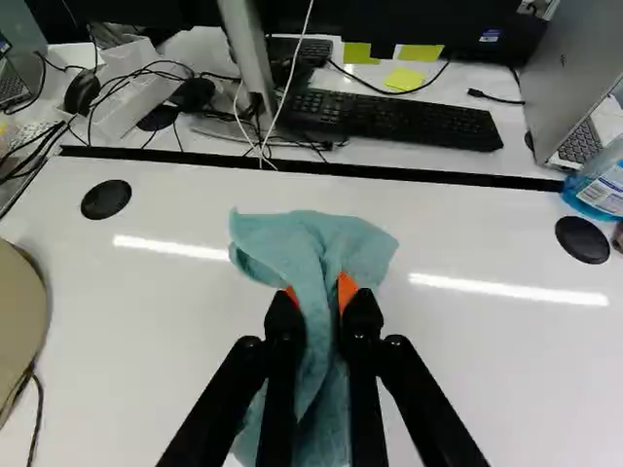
which is deeper point (x=555, y=119) or the green towel at (x=313, y=237) Answer: point (x=555, y=119)
Tell me: point (x=110, y=157) or the white table at (x=164, y=320), which is nearer the camera? Answer: white table at (x=164, y=320)
If I'm looking through this camera, how far away is point (x=344, y=107)? Report lengths in millimetres. Just the number. Answer: 478
Who's farther from the camera here, point (x=558, y=242) or point (x=567, y=396)? Answer: point (x=558, y=242)
Please compute the straight-line distance between the white table at (x=164, y=320) and the green towel at (x=313, y=237). Report lengths in millimetres. Just the number. Answer: 292
